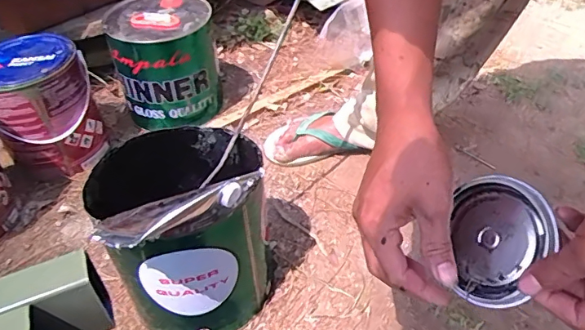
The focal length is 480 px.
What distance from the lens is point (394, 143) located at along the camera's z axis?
368mm

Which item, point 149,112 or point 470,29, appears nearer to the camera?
point 470,29

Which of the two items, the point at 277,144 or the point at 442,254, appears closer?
the point at 442,254

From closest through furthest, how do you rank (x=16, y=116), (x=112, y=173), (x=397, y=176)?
1. (x=397, y=176)
2. (x=112, y=173)
3. (x=16, y=116)

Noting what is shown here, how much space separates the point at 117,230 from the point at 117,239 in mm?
18

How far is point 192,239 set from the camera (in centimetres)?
49.4

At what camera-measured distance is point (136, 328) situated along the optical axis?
0.63 metres

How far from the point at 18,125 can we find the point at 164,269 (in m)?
0.41

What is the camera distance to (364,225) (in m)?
0.38

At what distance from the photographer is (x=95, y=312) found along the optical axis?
0.33 metres

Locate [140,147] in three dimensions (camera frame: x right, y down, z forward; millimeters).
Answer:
(-187, -22, 594)

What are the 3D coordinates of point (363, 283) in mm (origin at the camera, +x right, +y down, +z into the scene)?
(95, 157, 658)

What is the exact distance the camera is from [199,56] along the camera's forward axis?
0.84 meters

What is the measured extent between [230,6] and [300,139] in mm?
537

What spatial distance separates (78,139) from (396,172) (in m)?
0.63

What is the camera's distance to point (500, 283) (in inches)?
15.19

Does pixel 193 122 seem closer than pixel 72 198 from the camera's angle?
No

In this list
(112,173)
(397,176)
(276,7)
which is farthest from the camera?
(276,7)

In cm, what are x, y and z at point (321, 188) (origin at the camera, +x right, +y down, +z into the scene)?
(4.7, 3.8, 79.5)

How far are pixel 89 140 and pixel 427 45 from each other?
0.65 metres

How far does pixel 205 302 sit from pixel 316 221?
240mm

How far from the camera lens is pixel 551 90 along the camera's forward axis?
3.180ft

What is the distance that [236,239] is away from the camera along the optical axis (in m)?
0.52
